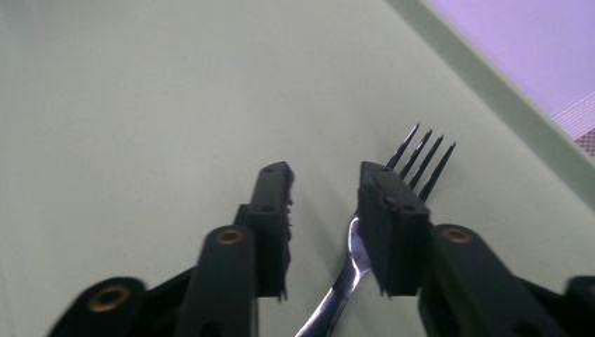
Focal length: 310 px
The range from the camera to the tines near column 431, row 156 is 147 millimeters.
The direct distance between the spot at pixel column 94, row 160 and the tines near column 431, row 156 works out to 174 millimeters.
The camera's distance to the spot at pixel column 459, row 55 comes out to 155 millimeters.
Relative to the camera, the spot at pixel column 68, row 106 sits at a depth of 175 millimeters.
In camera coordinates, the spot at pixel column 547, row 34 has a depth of 169 millimeters.
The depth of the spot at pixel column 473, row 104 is 154 millimeters.
